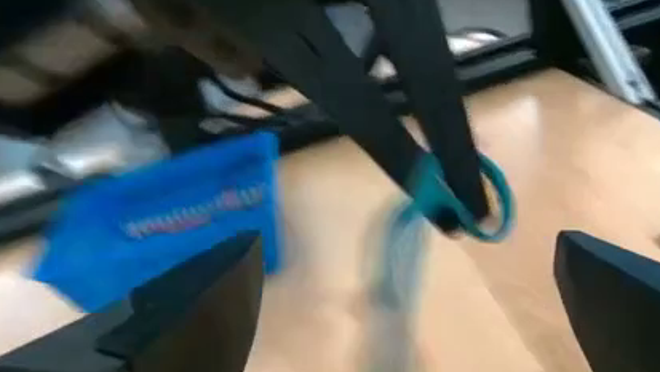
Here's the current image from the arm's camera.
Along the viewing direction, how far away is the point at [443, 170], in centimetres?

10.0 centimetres.

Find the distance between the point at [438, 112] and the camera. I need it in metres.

0.099 metres.

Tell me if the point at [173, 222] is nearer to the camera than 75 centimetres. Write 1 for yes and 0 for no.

1

